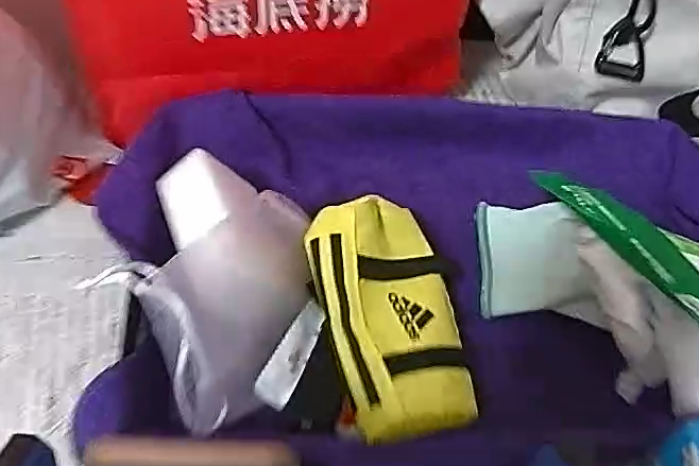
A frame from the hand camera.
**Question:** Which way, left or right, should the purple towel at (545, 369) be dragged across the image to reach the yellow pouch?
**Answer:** left

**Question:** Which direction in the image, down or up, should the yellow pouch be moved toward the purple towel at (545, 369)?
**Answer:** down

